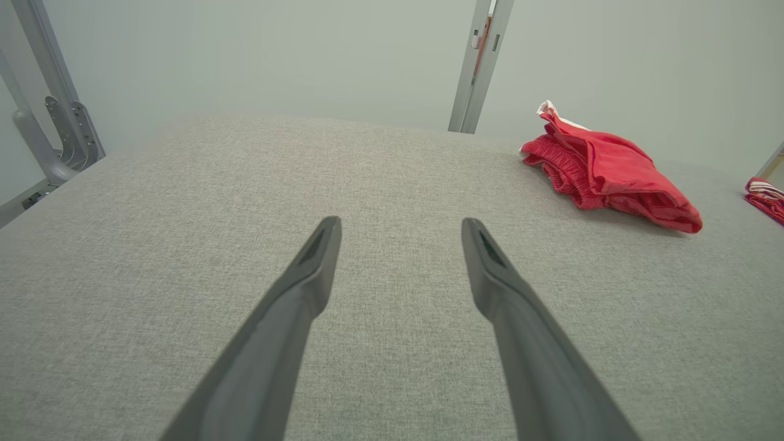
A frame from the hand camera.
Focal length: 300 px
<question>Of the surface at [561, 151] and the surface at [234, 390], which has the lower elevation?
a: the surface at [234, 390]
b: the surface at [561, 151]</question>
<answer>b</answer>
